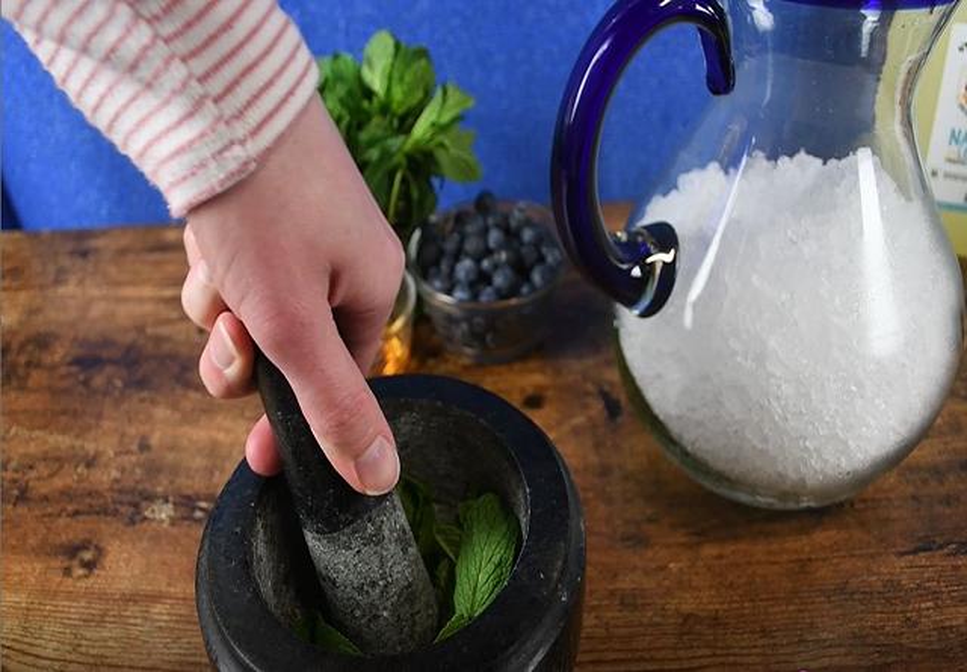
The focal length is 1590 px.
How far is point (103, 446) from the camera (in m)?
0.778
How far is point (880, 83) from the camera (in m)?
0.630
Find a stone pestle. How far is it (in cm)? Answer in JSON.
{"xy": [349, 536], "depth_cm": 60.4}
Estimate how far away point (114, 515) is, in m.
0.741
